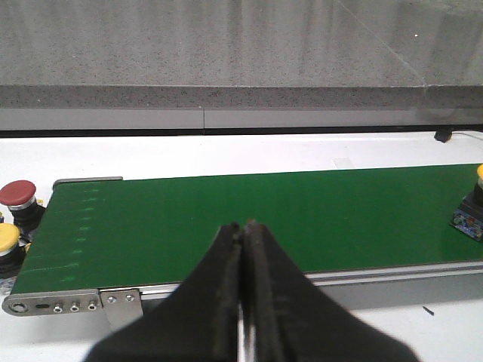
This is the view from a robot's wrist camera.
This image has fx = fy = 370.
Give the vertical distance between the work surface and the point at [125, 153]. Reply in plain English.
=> Its height is 0 millimetres.
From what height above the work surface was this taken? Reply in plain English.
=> It's 359 millimetres up.
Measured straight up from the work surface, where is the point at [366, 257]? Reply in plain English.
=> Its height is 70 millimetres.
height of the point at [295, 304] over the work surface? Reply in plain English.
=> It's 294 millimetres up.
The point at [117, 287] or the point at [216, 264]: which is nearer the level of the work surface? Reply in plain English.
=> It's the point at [117, 287].
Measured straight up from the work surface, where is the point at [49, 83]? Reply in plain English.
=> Its height is 94 millimetres.
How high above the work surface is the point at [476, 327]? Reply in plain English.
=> It's 0 millimetres up.
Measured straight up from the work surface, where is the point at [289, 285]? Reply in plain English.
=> It's 291 millimetres up.
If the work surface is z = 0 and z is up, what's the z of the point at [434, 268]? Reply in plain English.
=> It's 64 millimetres up.
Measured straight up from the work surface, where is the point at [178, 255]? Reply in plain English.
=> It's 68 millimetres up.
